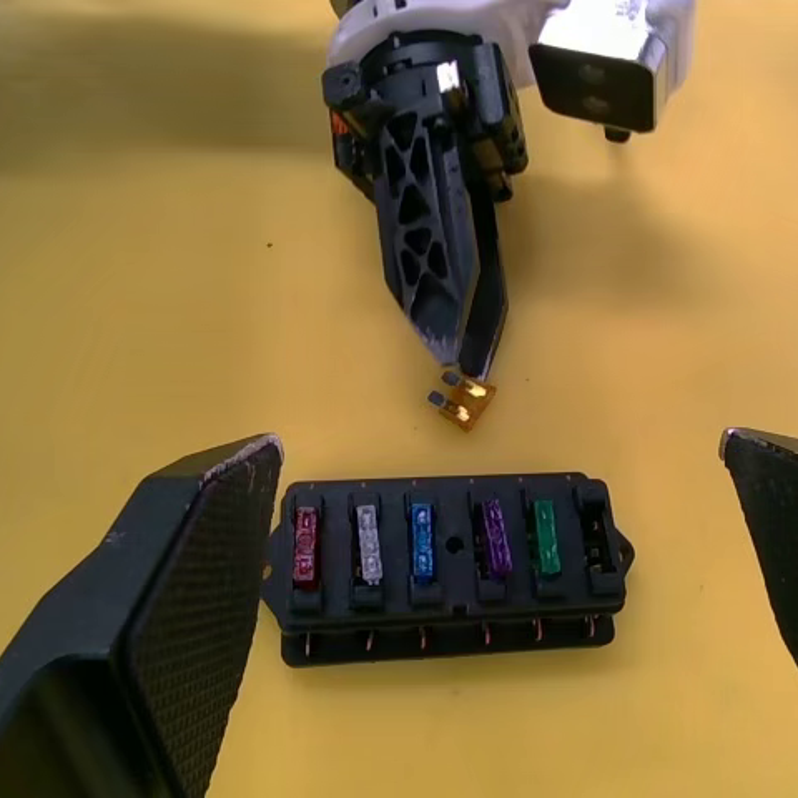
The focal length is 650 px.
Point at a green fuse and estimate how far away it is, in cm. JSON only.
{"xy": [542, 507], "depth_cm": 17.3}
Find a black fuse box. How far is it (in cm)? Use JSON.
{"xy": [521, 564], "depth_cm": 16.8}
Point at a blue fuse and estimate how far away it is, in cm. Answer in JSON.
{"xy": [421, 516], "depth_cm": 17.0}
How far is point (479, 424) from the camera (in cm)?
21.3
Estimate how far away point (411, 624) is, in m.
0.165
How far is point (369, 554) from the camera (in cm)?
16.4
